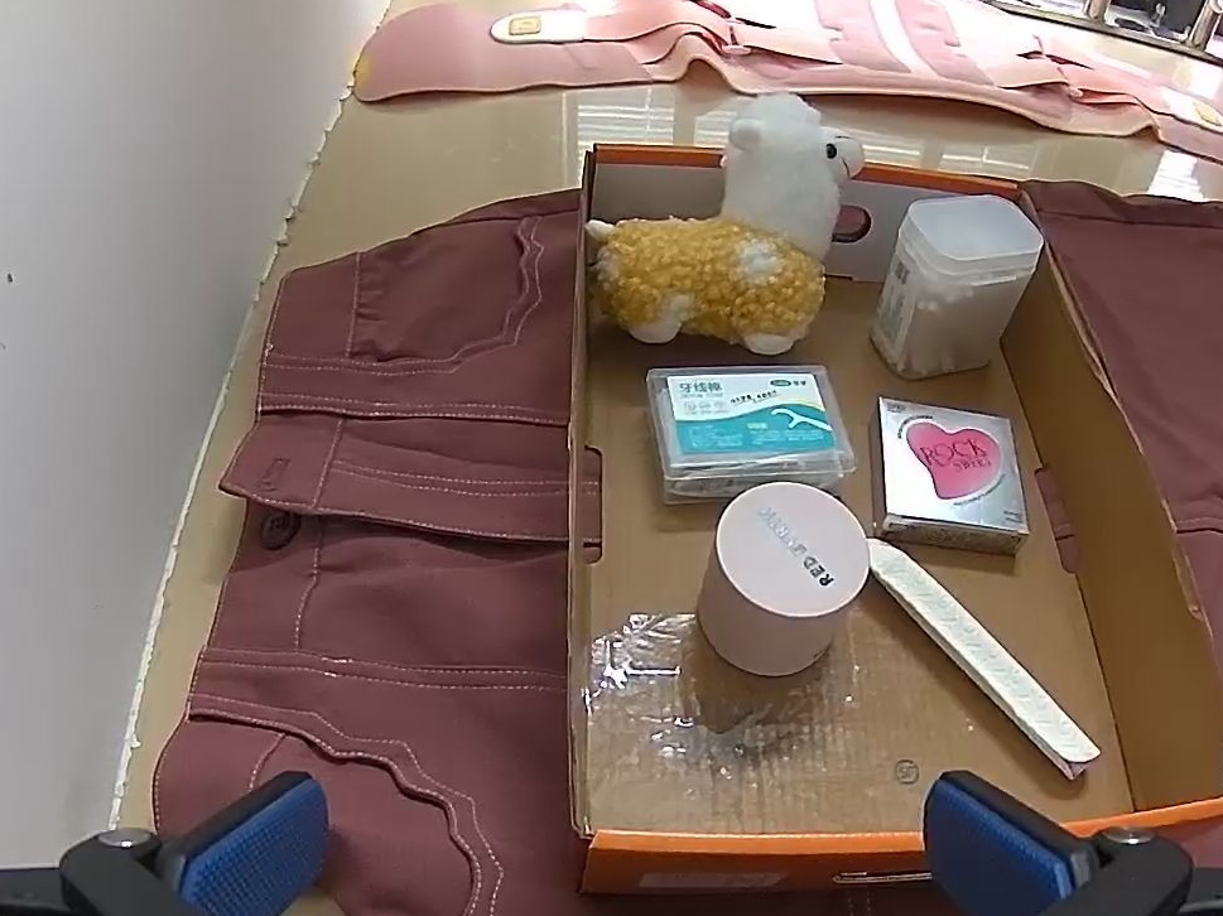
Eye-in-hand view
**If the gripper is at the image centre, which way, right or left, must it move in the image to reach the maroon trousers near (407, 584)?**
left

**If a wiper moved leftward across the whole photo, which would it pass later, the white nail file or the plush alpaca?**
the plush alpaca

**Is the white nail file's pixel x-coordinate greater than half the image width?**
yes

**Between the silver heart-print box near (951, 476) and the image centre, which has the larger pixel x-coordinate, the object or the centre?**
the object

